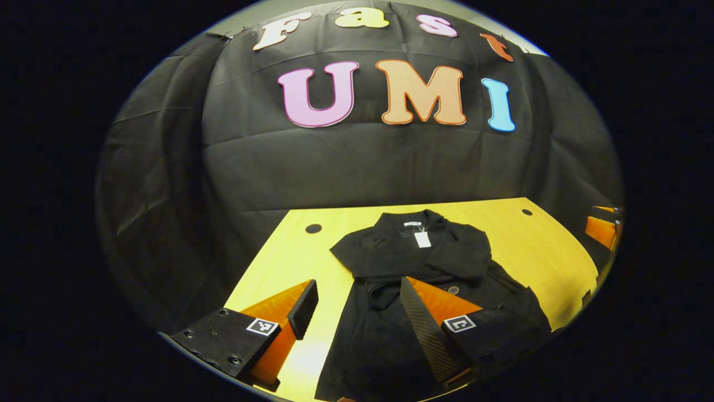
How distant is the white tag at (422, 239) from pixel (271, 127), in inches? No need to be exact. 26 inches.
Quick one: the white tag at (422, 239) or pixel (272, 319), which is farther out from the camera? The white tag at (422, 239).
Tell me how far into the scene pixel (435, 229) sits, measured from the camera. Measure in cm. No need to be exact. 45 centimeters.
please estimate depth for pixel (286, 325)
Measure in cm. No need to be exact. 7 centimeters.
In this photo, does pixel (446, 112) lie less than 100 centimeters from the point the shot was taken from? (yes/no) Yes.
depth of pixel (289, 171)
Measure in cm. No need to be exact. 62 centimeters.
